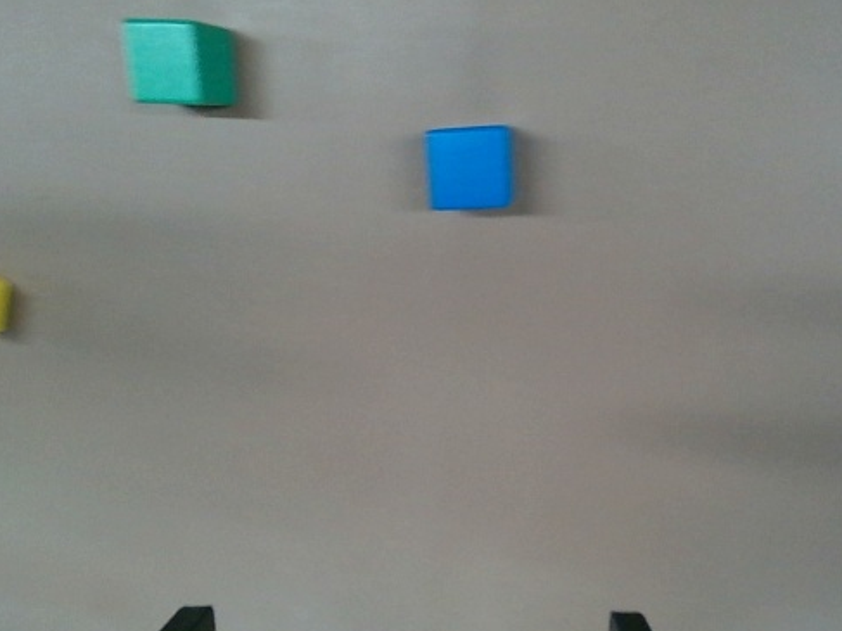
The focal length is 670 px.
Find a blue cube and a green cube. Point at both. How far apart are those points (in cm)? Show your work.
Blue cube: pixel (469, 159), depth ≈ 41.8 cm
Green cube: pixel (180, 61), depth ≈ 42.5 cm
Difference in the image plane ≈ 19.6 cm
Depth difference = 42.5 - 41.8 = 0.7 cm
Distance = √(difference in the image plane² + depth difference²) = √(19.6² + 0.7²) = 19.6 cm
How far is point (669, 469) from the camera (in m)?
0.521
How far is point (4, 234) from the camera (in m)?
0.553
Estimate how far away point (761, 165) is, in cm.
43.2
